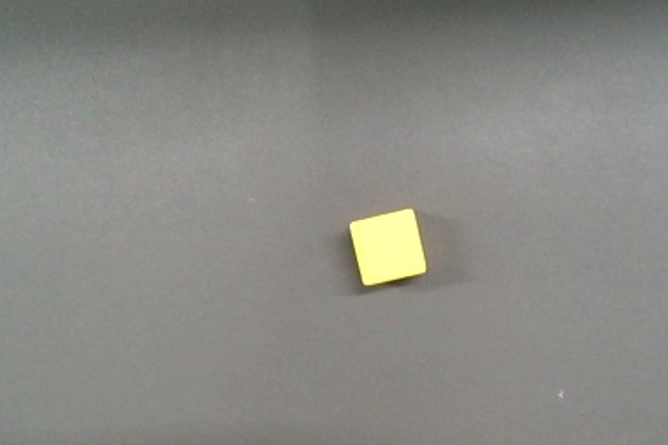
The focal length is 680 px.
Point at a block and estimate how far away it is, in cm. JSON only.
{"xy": [385, 248], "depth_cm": 51.6}
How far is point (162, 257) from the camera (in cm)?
57.9
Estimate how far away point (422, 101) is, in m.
0.55
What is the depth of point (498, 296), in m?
0.56
